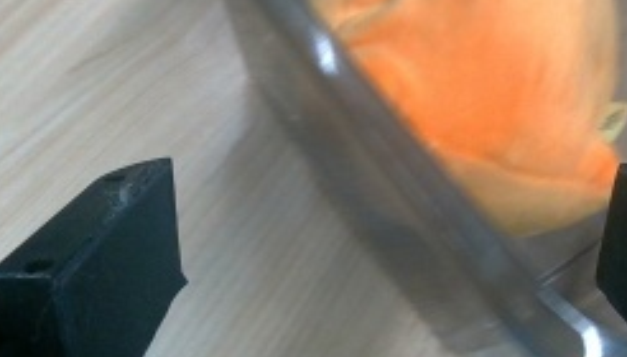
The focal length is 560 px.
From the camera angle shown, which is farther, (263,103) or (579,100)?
(263,103)

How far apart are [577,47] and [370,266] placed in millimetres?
124

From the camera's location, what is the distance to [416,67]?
16.7cm

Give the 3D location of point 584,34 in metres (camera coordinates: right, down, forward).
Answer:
(0.084, -0.044, 0.166)

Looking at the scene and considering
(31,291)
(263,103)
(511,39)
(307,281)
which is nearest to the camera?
(31,291)

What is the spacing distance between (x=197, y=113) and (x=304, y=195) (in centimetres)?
6.9

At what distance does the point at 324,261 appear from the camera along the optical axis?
24.4 cm

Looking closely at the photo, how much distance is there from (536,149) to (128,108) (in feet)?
0.65

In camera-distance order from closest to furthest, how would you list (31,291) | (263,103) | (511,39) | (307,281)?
(31,291) < (511,39) < (307,281) < (263,103)

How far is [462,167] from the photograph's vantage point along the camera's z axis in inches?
6.39

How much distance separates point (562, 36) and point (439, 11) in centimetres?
3.7

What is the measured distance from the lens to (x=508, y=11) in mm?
162

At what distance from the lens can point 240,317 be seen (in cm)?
23.4

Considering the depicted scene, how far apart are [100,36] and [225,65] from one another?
0.07m

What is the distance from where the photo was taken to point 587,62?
0.17 meters

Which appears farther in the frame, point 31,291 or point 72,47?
point 72,47

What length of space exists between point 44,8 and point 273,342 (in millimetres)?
221

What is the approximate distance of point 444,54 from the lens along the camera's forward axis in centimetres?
16.6

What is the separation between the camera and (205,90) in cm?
28.3

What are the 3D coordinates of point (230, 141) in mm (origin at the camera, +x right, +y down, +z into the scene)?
(-40, -18, 270)

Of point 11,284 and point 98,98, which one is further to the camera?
point 98,98

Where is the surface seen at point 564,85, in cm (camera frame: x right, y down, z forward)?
(7.5, -2.8, 16.1)

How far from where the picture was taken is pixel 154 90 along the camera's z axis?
0.28m
